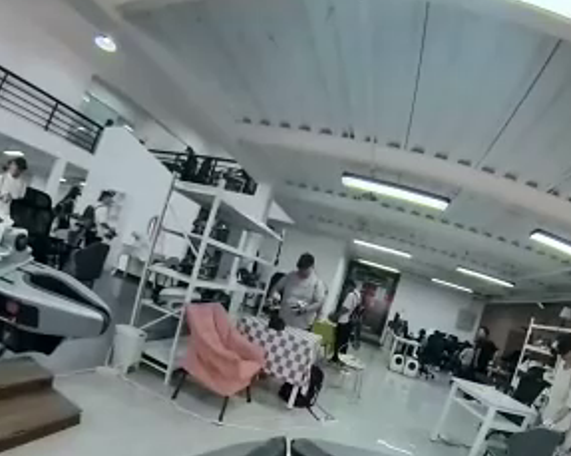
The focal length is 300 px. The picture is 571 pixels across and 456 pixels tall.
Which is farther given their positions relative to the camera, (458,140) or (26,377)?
(458,140)

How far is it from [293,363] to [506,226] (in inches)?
161.64

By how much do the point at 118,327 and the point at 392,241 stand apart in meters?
5.912

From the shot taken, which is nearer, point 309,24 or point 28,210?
point 309,24

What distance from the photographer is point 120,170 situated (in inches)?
356.31

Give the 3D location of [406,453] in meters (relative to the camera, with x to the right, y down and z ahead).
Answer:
(1.389, 2.469, 2.617)

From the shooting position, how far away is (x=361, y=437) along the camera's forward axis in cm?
281.1

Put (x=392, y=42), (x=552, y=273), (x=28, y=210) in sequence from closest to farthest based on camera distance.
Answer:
(x=392, y=42), (x=28, y=210), (x=552, y=273)

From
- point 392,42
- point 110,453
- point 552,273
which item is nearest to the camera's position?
point 110,453

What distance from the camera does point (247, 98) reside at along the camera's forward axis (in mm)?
3601

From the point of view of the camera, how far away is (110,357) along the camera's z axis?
9.269 feet

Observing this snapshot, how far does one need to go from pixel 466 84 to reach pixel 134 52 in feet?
10.135

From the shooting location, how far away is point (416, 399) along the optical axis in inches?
195.29

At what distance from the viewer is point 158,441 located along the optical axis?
70.46 inches

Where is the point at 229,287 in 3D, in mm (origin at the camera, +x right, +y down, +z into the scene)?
(-710, 742, 3712)

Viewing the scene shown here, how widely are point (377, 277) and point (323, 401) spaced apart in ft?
14.887

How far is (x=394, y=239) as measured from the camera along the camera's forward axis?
6.814 m

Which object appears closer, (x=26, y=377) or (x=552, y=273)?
(x=26, y=377)

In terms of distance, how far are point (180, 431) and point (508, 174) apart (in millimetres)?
4278

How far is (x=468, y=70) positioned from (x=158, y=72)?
2.959 metres

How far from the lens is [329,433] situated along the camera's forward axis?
2744mm

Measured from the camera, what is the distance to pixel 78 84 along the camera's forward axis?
8.460 m

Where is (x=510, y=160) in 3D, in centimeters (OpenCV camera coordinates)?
(236.2, -82.1, 280.9)
